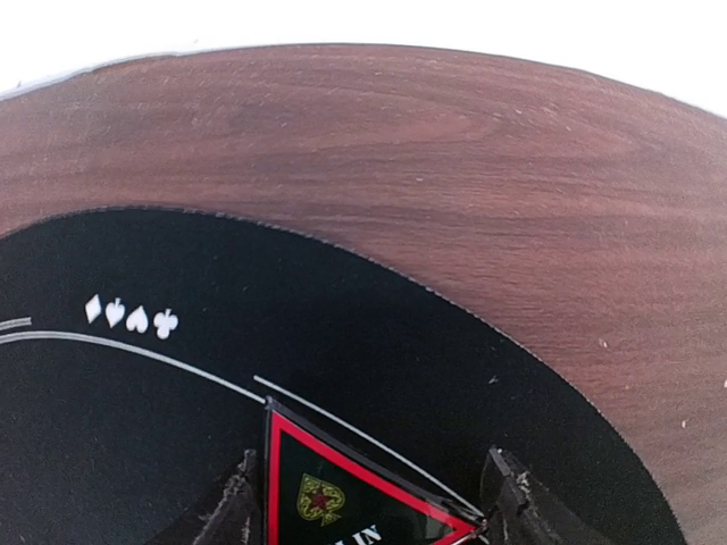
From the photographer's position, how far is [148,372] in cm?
10.5

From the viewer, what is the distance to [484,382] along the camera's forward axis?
105 mm

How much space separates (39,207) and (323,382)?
15.7 cm

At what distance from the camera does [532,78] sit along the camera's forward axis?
0.158m

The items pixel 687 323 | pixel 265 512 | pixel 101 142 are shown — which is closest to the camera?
pixel 265 512

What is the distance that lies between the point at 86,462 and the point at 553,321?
0.530 feet

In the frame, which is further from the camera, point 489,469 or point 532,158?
point 532,158

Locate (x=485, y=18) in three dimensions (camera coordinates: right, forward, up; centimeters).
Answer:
(5.9, 16.1, 12.7)

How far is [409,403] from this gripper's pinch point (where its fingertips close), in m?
0.022

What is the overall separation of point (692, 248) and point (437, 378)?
0.127 m

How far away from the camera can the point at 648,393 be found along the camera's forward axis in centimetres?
10.4

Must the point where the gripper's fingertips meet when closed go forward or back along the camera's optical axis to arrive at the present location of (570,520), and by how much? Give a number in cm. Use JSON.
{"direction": "back", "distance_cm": 3.6}

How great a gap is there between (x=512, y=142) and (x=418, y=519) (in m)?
0.136

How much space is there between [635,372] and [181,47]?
10.27 inches

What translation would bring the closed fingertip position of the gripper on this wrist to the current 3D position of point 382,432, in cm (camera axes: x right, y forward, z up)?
(0.2, 0.8, 1.0)

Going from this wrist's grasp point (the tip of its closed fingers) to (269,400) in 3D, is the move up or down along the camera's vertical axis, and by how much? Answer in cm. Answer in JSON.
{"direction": "up", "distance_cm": 2.0}

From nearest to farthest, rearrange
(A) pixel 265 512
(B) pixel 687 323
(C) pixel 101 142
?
(A) pixel 265 512
(B) pixel 687 323
(C) pixel 101 142

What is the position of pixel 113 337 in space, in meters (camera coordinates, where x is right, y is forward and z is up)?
(-0.087, 0.109, -0.023)

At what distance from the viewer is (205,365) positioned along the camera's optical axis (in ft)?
0.351

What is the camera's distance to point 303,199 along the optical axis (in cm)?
13.1

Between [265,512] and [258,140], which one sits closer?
[265,512]

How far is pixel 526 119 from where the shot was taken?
0.147m

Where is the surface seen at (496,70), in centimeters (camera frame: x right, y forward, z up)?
(6.0, 16.0, 9.4)

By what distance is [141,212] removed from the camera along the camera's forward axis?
0.419 feet

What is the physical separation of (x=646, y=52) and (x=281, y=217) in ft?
0.715

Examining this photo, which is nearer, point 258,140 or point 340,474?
point 340,474

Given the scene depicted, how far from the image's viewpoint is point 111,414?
0.100 m
